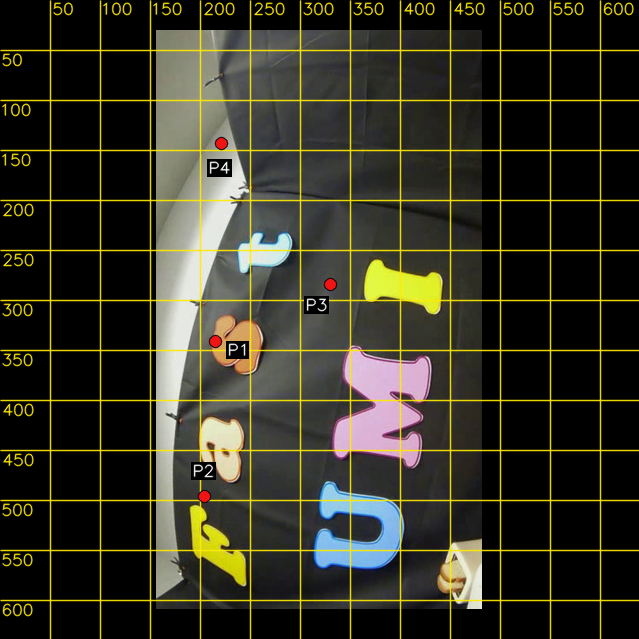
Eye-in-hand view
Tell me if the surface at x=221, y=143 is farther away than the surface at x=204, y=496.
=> Yes
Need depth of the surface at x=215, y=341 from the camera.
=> 43.8 inches
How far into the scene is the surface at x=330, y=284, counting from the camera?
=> 39.7 inches
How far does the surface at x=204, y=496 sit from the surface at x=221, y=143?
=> 102.4 inches
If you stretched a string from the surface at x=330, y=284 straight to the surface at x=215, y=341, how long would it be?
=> 24.1 inches
